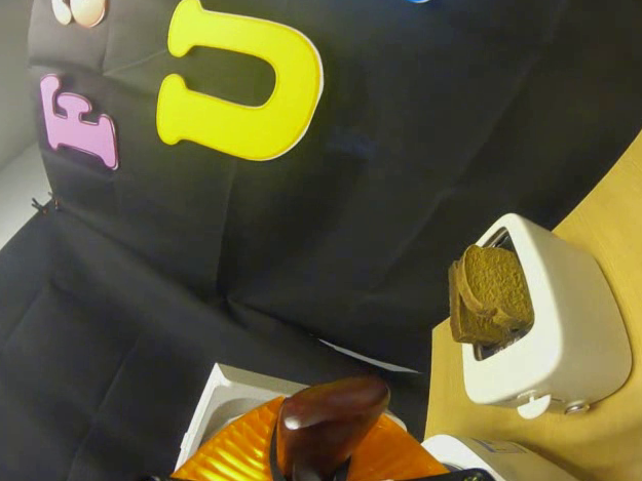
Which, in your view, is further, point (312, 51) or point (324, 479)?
point (312, 51)

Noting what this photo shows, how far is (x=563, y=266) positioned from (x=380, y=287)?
407 millimetres

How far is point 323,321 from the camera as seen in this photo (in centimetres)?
74.2

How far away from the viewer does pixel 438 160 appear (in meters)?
0.46

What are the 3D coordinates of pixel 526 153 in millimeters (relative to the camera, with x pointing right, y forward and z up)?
(299, 396, 147)

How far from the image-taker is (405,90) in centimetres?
39.9

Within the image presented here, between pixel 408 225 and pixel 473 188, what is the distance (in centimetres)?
13.4

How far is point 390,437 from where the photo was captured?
0.10m

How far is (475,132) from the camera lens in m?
0.41

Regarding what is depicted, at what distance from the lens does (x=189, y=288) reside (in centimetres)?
79.7

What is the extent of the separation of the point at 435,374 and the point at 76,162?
103.4 centimetres

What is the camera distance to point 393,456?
3.28 inches

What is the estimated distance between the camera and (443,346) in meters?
0.60

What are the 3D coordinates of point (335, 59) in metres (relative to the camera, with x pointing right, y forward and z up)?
(0.023, 0.397, 0.288)

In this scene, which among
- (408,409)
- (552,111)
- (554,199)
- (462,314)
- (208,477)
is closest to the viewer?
(208,477)

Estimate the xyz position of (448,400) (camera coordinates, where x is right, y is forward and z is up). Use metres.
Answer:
(0.234, 0.495, -0.322)

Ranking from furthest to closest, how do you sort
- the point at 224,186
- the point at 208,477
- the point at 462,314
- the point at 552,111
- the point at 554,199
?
the point at 224,186, the point at 554,199, the point at 552,111, the point at 462,314, the point at 208,477

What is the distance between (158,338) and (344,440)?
0.90m

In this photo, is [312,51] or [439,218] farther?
[439,218]

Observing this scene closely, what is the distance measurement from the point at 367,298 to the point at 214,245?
1.175ft

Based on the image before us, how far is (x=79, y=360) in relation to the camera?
2.216ft

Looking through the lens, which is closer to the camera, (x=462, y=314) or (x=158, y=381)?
(x=462, y=314)

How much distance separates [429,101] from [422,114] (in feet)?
0.08
